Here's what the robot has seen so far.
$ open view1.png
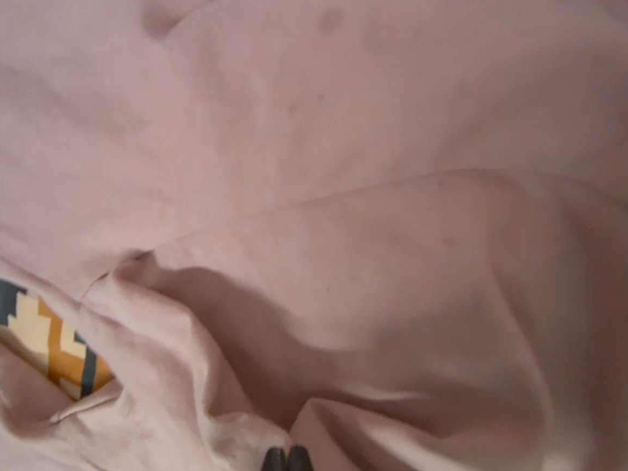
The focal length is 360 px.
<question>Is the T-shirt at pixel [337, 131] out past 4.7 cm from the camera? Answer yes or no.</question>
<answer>yes</answer>
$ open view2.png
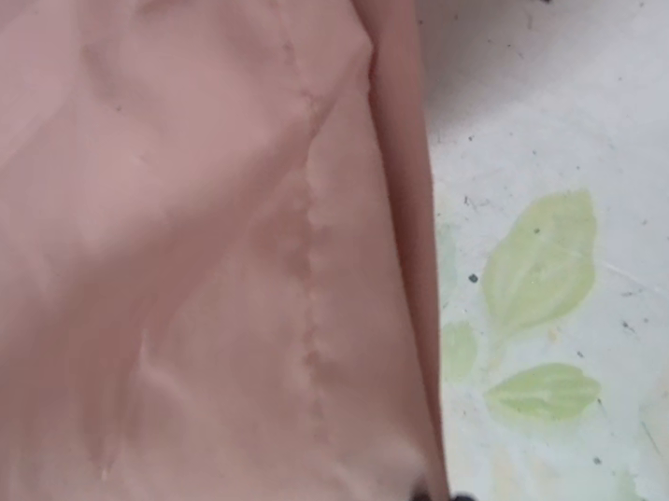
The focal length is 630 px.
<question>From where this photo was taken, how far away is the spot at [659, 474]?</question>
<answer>20.5 cm</answer>
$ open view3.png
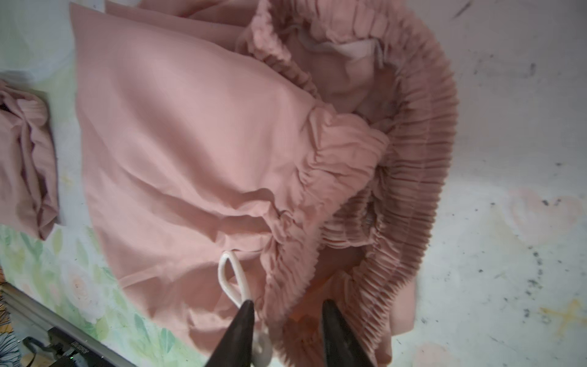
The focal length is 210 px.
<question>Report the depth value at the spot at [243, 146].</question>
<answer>10.5 cm</answer>
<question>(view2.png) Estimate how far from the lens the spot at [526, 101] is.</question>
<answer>16.6 cm</answer>
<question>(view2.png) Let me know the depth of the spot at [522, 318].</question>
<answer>19.8 cm</answer>
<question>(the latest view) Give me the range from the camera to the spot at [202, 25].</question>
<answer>13.0 cm</answer>
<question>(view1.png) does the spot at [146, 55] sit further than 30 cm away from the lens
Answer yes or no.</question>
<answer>no</answer>
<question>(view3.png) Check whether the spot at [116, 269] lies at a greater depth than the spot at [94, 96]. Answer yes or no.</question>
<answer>yes</answer>
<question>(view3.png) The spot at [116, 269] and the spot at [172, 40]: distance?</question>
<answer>16.8 cm</answer>
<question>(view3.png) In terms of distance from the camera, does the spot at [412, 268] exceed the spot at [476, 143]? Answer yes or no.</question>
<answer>no</answer>
